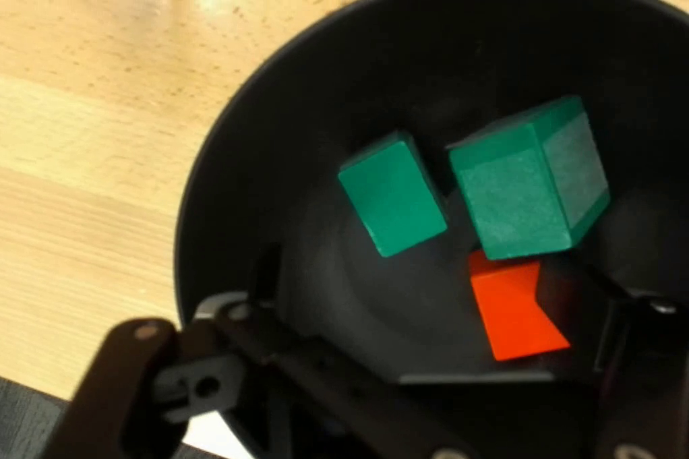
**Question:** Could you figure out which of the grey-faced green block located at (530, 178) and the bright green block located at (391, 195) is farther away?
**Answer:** The farther one is the bright green block.

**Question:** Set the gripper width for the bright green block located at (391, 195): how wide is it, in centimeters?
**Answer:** Looks like 2.8 centimeters.

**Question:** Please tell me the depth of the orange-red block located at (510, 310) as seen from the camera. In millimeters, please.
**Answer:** About 174 millimeters.

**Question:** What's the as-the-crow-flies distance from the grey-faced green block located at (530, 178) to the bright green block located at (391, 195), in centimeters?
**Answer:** Somewhere around 4.8 centimeters.

